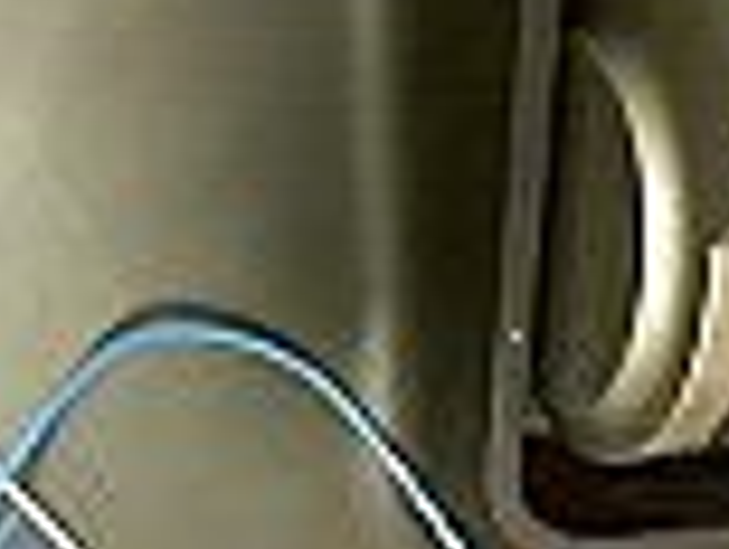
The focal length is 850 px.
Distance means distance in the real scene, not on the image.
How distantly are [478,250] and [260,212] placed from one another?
0.212ft

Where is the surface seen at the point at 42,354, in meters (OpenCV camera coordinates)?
(-0.089, 0.023, 0.244)

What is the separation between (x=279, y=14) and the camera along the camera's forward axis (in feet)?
0.807

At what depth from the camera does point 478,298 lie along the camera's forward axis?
24.5cm

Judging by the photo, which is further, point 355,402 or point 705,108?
point 355,402

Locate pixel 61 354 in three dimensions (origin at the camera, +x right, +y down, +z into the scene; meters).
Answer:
(-0.085, 0.023, 0.245)

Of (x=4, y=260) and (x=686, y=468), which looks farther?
(x=686, y=468)

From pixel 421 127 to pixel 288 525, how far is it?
0.131m

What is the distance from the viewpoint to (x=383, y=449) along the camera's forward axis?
26.6 cm

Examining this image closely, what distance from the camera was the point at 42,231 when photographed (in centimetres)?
24.0

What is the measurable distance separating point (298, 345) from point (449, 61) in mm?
95

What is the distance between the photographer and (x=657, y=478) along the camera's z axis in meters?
0.300

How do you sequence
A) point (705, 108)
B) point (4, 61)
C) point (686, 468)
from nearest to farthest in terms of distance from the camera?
point (705, 108) < point (4, 61) < point (686, 468)

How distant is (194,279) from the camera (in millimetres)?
252

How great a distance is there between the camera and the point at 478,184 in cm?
23.8

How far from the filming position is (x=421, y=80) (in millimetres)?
248

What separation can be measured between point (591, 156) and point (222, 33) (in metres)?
0.107

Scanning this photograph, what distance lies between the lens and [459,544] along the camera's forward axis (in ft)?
0.882

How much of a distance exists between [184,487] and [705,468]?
19.1 centimetres

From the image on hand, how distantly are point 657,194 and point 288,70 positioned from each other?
112 mm

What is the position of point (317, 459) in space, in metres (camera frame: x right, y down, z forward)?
(-0.015, 0.059, 0.267)

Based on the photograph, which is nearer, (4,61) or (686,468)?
(4,61)

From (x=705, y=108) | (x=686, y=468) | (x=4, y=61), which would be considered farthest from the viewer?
(x=686, y=468)
